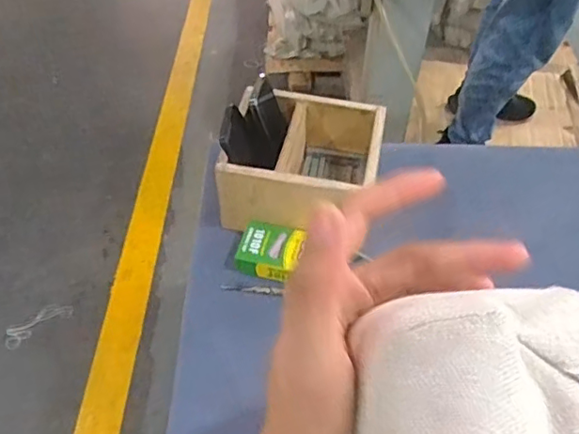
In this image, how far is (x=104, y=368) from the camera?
5.129ft

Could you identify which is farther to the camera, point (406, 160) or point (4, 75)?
point (4, 75)

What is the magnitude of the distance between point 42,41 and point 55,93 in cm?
31.4

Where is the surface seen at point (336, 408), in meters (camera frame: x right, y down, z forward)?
(0.017, 0.071, 0.217)

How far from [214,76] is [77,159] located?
63.4cm

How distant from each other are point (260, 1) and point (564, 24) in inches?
63.04

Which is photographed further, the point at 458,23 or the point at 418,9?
the point at 458,23

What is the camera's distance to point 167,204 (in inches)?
75.69

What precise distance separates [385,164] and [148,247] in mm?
1029

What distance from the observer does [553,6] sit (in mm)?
1220

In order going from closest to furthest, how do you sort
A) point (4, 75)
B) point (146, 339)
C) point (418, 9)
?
point (418, 9) → point (146, 339) → point (4, 75)

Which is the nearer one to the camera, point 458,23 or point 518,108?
point 518,108

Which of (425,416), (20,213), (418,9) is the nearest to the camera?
(425,416)

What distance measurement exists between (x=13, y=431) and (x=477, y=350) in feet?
5.138

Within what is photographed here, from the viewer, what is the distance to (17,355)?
5.173 ft

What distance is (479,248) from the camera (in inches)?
10.84

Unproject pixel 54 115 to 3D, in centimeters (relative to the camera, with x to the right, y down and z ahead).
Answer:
(-89.6, -39.0, 222.1)

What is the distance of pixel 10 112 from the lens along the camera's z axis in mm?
2224

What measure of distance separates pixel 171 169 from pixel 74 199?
0.336m

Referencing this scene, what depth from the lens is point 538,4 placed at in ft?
4.044

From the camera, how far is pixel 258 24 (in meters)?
2.466

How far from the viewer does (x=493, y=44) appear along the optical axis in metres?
1.368

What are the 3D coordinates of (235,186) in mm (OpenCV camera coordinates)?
(-74, -42, 802)
